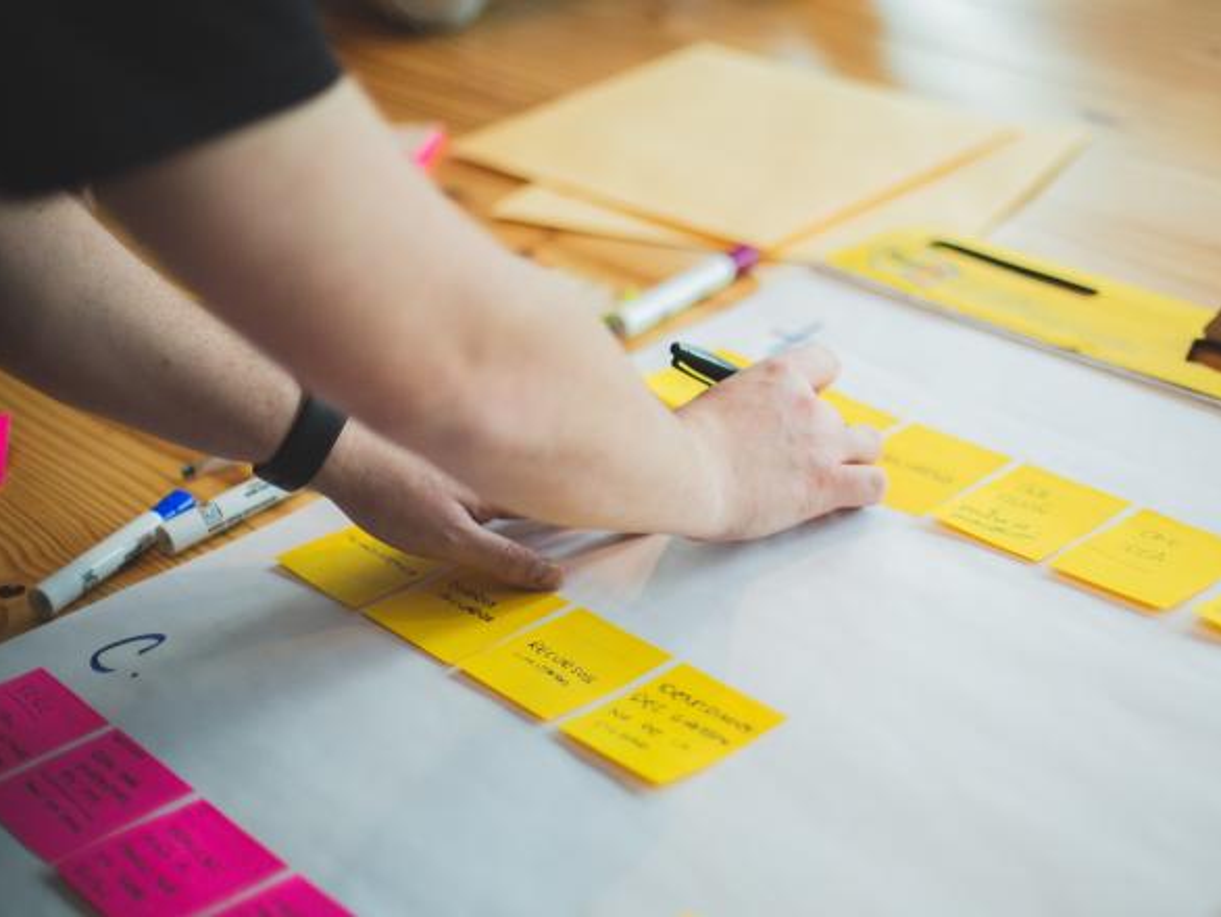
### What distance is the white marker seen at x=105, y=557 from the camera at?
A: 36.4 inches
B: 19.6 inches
A

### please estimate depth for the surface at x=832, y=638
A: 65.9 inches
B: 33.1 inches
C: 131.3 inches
B

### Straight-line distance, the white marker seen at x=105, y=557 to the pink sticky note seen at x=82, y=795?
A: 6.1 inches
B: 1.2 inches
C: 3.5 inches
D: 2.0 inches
A

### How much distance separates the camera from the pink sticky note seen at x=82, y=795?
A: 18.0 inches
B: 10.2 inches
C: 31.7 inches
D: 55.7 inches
C

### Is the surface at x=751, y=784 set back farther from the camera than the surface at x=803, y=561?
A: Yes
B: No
B

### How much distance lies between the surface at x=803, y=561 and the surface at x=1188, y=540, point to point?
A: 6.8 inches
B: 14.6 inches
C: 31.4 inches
A

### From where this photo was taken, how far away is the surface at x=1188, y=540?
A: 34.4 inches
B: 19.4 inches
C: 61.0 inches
A

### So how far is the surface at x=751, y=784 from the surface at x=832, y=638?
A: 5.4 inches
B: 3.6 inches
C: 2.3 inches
B

